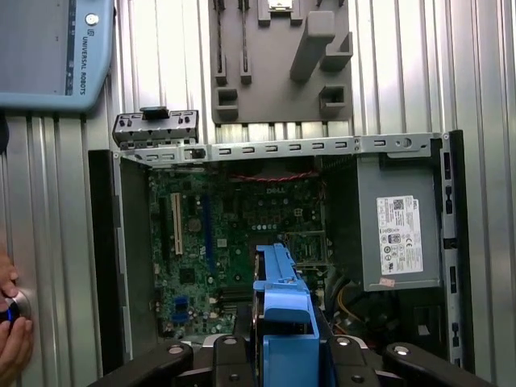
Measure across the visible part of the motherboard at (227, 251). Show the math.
Real size ≈ 24.8 cm
Edge pixels: (152, 254), (328, 247)
Size in pixels = √((328 - 152)² + (254 - 247)²) = 176 px
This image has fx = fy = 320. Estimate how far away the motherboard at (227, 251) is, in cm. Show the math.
Depth = focal length × real size / size in pixels = 320 × 24.8 / 176 = 45.1 cm
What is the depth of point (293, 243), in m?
0.46
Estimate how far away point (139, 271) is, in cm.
37.3
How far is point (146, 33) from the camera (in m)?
0.47
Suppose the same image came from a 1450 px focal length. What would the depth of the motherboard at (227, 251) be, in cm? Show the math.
Depth = focal length × real size / size in pixels = 1450 × 24.8 / 176 = 204.3 cm
